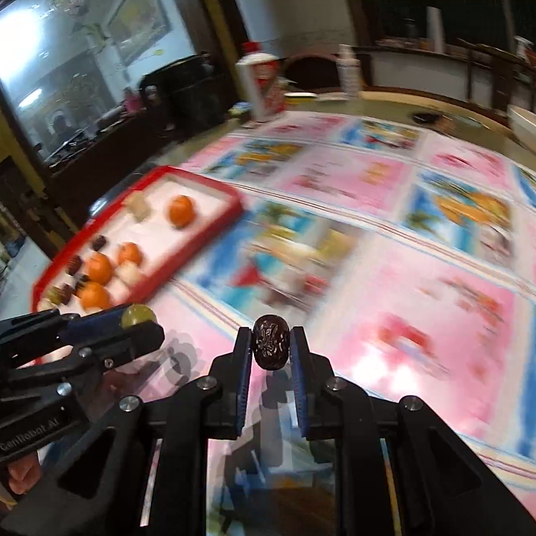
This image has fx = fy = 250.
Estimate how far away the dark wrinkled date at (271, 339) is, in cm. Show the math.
Physical span ≈ 2.7 cm
Opposite edges: (271, 314), (271, 370)
Apparent span = 370 − 314 = 56 px
Depth = focal length × physical span ÷ apparent span = 250 × 2.7 ÷ 56 = 12.1 cm
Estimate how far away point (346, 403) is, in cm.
6.9
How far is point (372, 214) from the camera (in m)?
0.23
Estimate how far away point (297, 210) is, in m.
0.26
